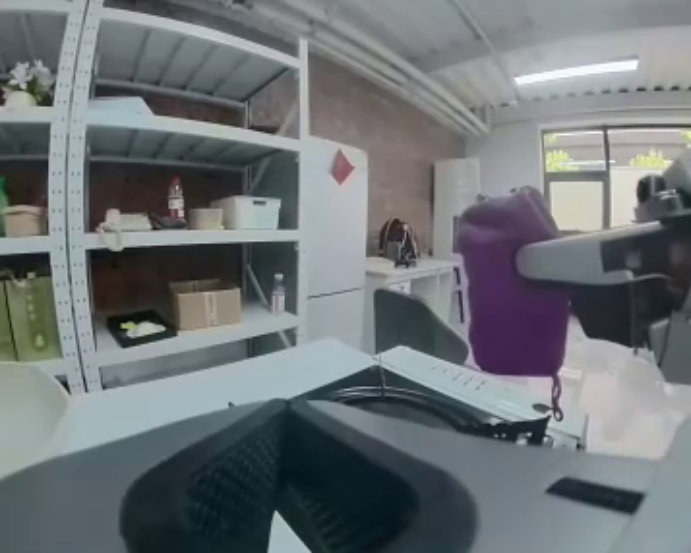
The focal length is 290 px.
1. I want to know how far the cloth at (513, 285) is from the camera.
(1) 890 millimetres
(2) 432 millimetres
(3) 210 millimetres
3
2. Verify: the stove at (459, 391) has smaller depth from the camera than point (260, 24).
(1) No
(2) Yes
2
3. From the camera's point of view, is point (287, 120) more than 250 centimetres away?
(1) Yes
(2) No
2
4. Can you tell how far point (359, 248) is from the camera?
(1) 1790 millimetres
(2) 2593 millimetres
1
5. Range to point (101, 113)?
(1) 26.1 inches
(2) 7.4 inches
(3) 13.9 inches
1
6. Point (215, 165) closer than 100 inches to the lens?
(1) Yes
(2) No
1
